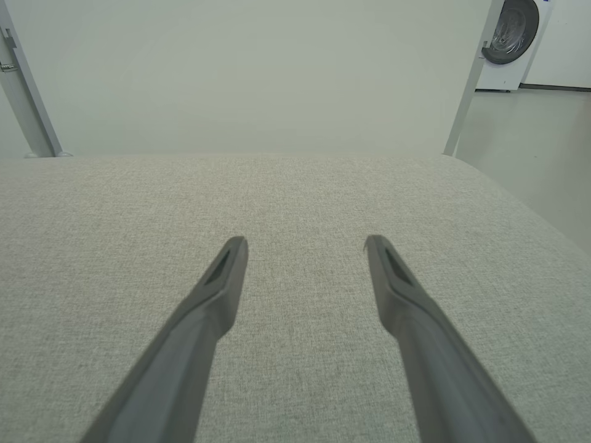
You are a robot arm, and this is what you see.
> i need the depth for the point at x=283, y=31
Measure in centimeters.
58.7 centimeters.
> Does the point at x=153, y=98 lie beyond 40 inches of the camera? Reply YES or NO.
NO.
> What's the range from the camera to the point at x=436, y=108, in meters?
0.697 meters.
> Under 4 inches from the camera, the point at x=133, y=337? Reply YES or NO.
NO.
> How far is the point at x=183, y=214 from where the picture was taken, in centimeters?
27.8 centimeters.
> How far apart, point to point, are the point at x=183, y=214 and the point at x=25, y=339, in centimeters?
14.1 centimeters.
